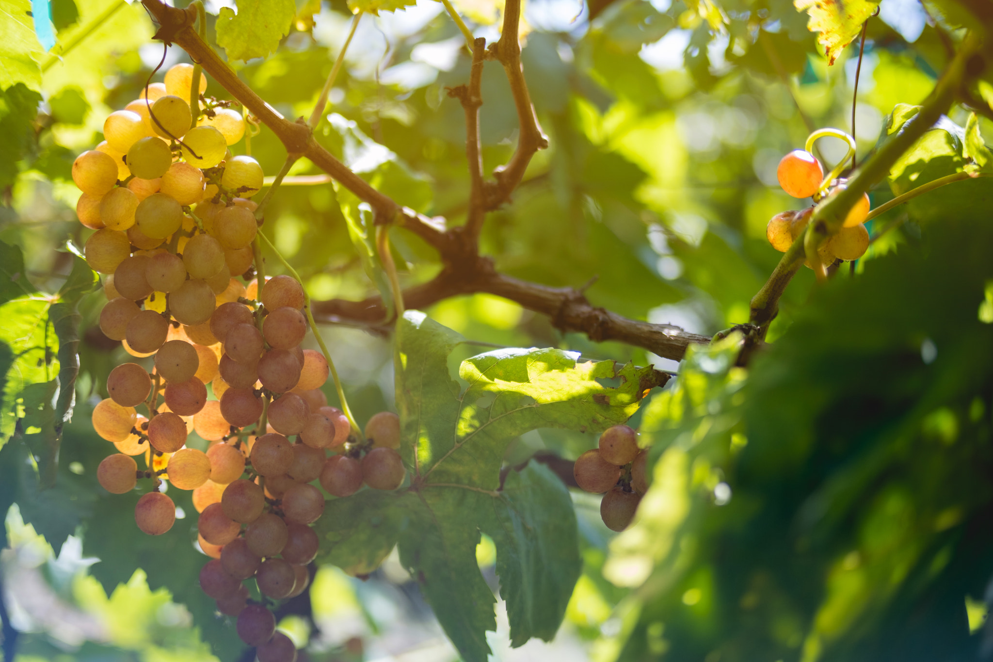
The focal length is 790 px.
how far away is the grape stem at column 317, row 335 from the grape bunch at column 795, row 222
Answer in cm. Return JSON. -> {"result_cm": 17.8}
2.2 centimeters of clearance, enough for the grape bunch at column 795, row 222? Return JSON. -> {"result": false}
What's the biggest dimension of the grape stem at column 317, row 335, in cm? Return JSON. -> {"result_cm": 9.0}
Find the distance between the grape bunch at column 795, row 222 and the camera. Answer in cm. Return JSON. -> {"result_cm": 26.4}
